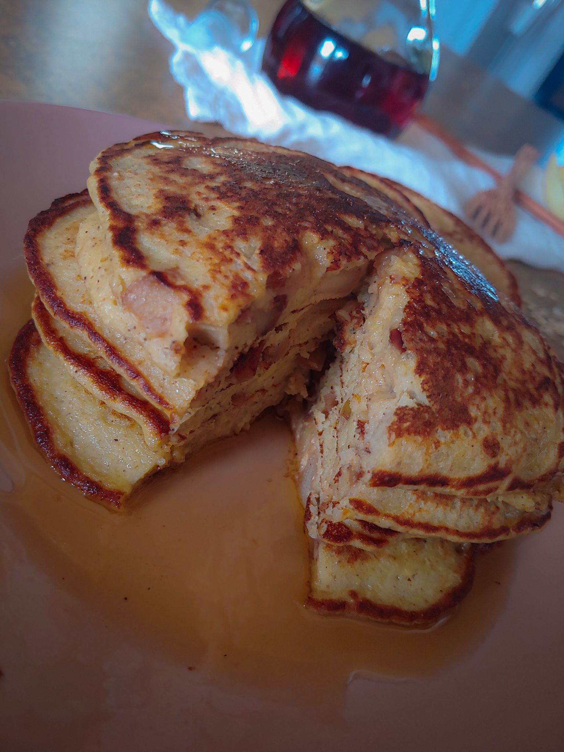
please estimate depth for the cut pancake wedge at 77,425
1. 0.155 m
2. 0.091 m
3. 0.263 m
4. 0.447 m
1. 0.155 m
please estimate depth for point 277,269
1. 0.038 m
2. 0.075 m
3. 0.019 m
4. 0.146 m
4. 0.146 m
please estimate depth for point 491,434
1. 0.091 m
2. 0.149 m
2. 0.149 m
